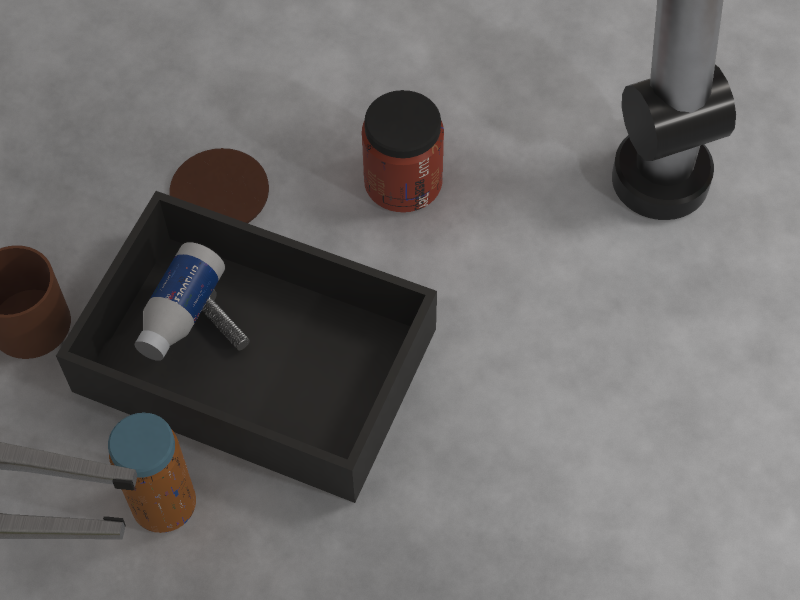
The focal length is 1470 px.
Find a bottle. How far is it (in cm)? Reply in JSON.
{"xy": [178, 299], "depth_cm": 138.4}
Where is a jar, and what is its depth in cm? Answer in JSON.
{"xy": [403, 151], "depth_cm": 143.5}
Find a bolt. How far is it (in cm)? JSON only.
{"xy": [224, 323], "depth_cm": 143.7}
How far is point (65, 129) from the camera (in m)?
1.586
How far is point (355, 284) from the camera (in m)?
1.431
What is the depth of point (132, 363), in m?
1.439
